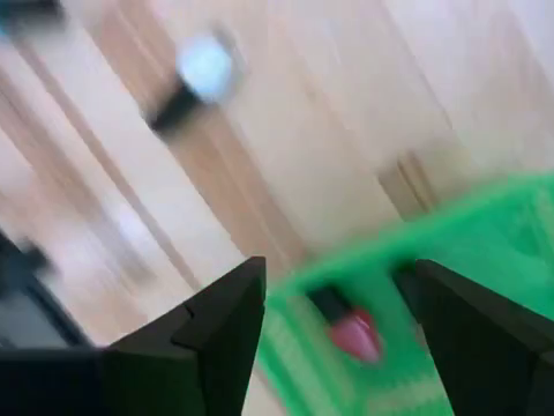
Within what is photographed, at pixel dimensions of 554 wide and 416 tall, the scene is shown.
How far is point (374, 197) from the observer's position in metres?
0.20

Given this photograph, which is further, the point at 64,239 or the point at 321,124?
the point at 64,239

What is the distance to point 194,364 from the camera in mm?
59

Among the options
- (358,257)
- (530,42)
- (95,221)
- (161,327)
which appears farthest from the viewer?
(95,221)

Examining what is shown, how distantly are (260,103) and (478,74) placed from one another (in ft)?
0.35

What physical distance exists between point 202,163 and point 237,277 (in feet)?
0.45

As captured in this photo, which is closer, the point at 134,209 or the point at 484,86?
the point at 484,86

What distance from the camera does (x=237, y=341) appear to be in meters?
0.08

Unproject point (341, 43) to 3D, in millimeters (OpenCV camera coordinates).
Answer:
(31, -80, 179)

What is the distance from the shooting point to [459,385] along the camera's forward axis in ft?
0.26

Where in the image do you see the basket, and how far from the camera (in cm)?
(536, 242), 17.8 cm

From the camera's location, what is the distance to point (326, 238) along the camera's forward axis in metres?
0.21

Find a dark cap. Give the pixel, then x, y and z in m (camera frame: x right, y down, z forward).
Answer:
(330, 304), at (0.030, 0.054, 0.208)

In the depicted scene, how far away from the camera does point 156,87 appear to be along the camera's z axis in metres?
0.21

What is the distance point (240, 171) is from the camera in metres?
0.21

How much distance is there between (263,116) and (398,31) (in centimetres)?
7.8

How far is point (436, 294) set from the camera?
0.286 feet

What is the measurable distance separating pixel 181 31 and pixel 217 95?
0.120 ft

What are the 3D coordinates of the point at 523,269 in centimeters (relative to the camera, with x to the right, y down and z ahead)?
(12.8, 3.2, 18.4)
